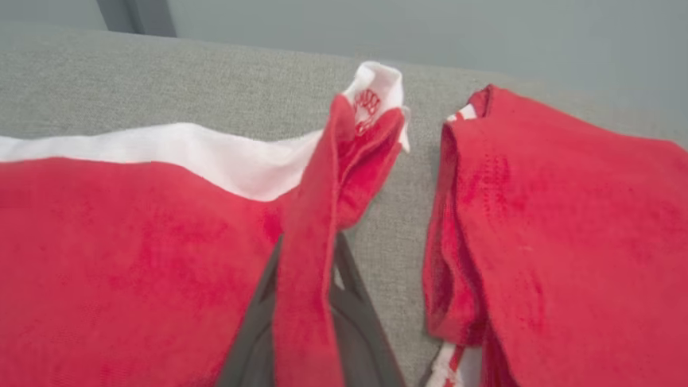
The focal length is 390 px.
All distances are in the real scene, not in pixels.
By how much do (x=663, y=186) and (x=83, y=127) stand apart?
26.8 cm

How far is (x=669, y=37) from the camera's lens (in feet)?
1.65

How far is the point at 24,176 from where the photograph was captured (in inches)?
5.64

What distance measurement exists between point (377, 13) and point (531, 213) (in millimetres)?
421

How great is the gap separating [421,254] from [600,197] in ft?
0.24

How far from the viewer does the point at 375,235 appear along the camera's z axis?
0.17 m

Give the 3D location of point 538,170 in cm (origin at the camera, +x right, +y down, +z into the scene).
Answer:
(7.9, -0.9, 16.9)

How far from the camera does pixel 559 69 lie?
0.55 meters

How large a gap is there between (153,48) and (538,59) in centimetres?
48.7

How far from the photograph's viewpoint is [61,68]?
0.714 feet

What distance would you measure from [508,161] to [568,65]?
46.5 cm

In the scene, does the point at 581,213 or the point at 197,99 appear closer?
the point at 581,213

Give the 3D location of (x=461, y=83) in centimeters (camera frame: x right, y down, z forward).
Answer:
(7.0, -6.7, 24.9)

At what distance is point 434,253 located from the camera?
0.542 feet

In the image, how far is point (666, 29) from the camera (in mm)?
494

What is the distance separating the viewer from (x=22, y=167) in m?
0.15

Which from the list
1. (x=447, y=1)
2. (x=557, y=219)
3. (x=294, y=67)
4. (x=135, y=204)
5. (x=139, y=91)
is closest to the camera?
(x=135, y=204)

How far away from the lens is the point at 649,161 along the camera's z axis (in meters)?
0.19

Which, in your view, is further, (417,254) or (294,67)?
(294,67)

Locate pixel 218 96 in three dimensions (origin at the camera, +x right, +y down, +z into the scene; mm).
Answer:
(-72, -55, 218)

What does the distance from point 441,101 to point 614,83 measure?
0.46 metres

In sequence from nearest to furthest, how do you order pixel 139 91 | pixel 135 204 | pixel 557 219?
pixel 135 204 → pixel 557 219 → pixel 139 91

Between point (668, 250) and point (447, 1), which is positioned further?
point (447, 1)
